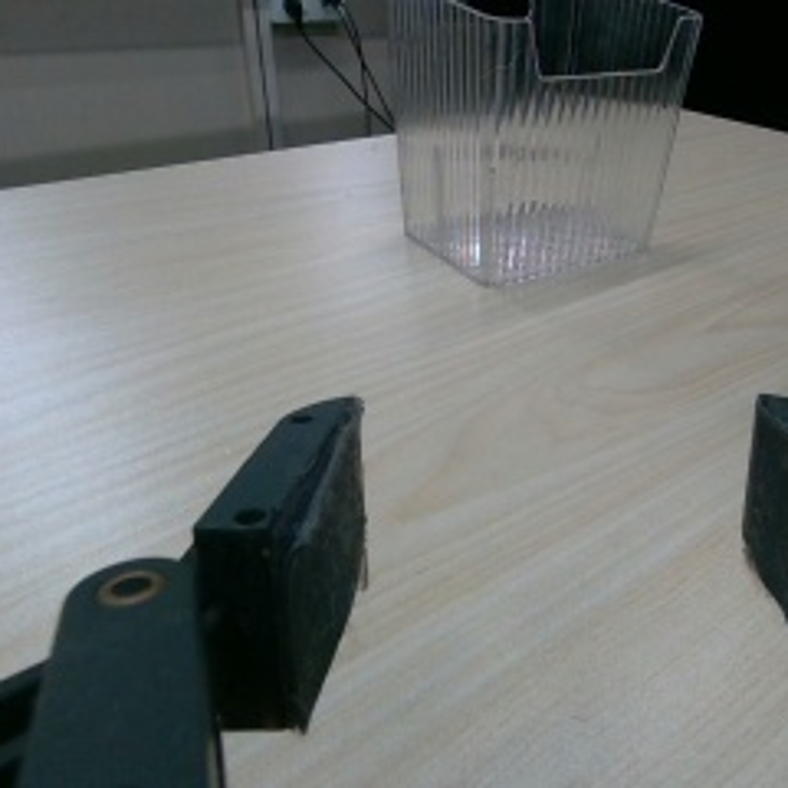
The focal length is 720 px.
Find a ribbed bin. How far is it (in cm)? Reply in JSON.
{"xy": [540, 93], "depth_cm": 26.9}
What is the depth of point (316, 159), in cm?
46.6
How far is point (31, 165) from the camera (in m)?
1.371
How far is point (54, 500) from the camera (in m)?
0.185
